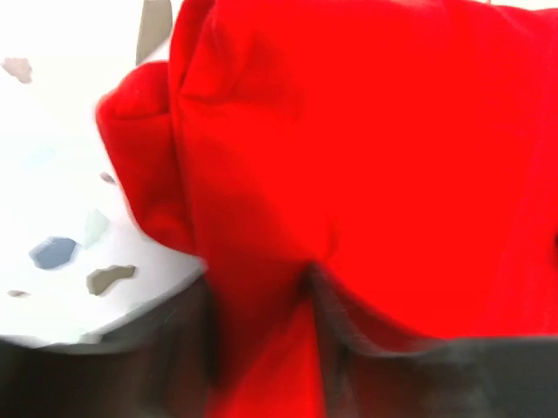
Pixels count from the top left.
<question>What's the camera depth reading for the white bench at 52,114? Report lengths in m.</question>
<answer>0.116m from the camera.</answer>
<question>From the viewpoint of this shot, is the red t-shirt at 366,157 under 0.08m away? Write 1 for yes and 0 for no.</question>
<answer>0</answer>
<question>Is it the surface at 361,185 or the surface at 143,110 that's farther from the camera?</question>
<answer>The surface at 361,185 is the more distant one.</answer>
